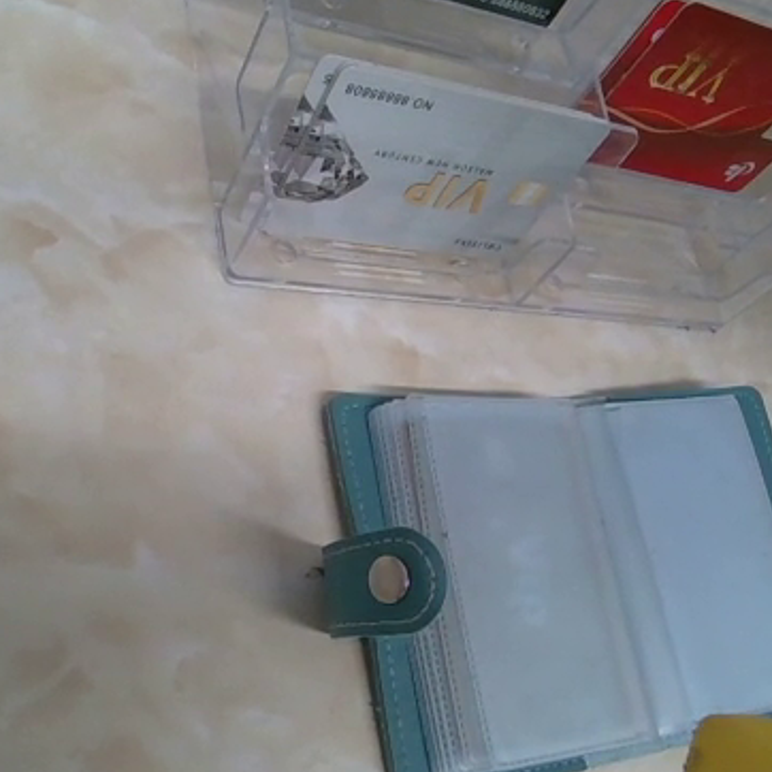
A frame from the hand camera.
Question: From the camera's view, which side of the white VIP card located at x=448, y=169, left or right, is farther from the gripper?
Answer: right

Question: Pushing the teal card holder located at x=576, y=589 from its left side in the image, would it travel toward the edge or the middle of the photo?
Answer: the edge

Question: If a scanner swept across the photo starting from its right edge, which would it reach first, the white VIP card located at x=448, y=169 or the red VIP card located at x=736, y=86?
Answer: the red VIP card

